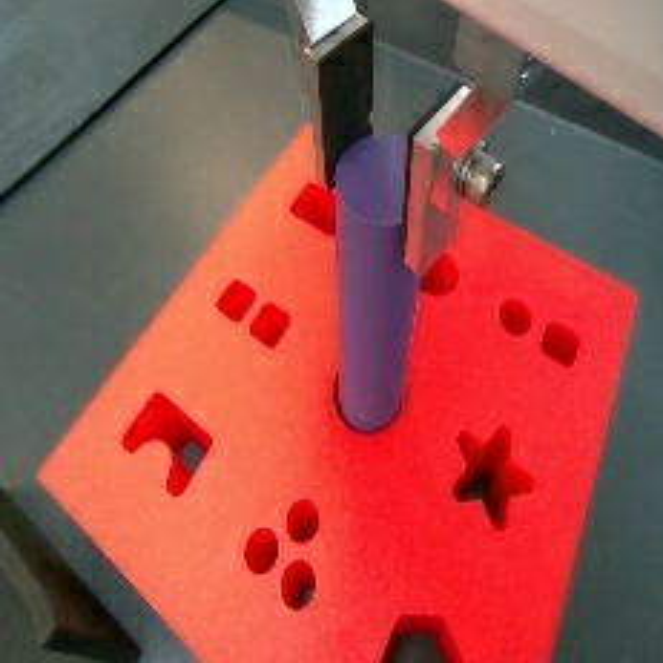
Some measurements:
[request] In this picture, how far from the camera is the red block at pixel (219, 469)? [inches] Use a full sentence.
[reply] The red block at pixel (219, 469) lies at roughly 8.3 in from the camera.
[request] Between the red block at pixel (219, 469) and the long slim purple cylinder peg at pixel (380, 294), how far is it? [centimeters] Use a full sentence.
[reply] From the long slim purple cylinder peg at pixel (380, 294) to the red block at pixel (219, 469) it is 11.0 cm.
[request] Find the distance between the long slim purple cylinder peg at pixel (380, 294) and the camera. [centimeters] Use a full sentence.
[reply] The distance from the camera to the long slim purple cylinder peg at pixel (380, 294) is 15.6 cm.
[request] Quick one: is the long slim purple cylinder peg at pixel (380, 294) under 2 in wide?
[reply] yes
